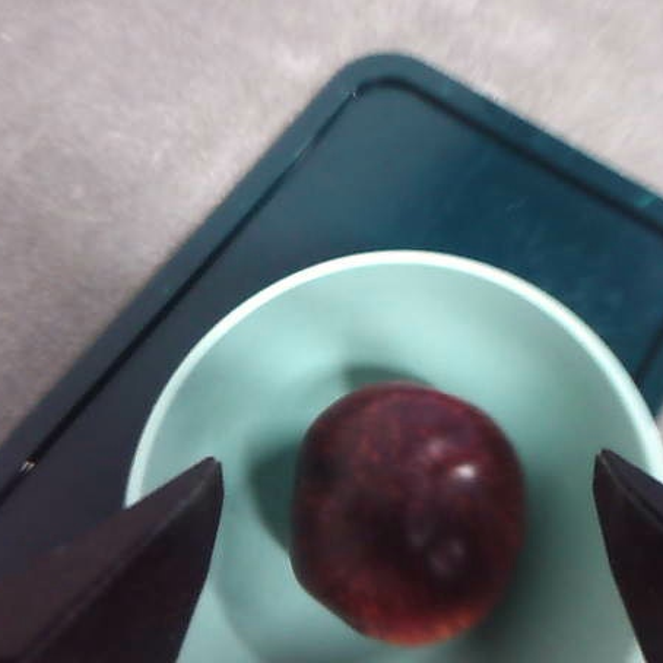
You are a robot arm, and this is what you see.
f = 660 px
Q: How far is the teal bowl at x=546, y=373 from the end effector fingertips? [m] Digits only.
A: 0.075
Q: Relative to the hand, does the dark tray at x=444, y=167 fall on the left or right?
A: right
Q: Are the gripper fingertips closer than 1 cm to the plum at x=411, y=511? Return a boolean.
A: False
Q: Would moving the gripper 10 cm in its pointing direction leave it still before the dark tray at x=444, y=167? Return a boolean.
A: True
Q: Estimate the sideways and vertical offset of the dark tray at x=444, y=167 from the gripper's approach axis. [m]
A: right 0.012, up 0.035
